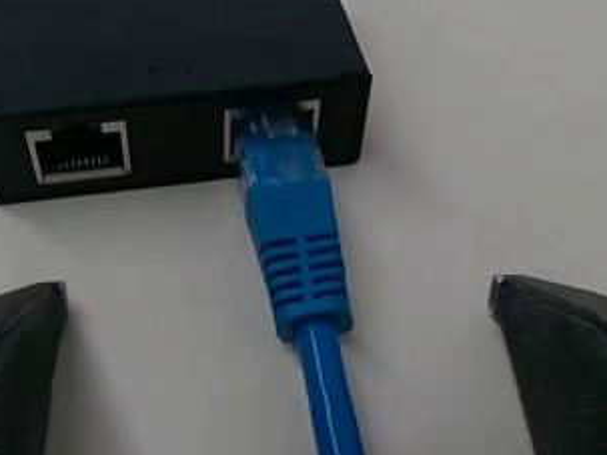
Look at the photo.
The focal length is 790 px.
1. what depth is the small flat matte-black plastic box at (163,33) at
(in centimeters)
Approximately 11.7cm.
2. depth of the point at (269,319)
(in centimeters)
Approximately 11.0cm.
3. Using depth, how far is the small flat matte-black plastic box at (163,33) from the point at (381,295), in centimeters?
Approximately 5.0cm.
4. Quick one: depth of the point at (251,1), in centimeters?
Approximately 12.4cm.
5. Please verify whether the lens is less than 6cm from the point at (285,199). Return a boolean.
False
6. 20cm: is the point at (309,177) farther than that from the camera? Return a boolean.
False
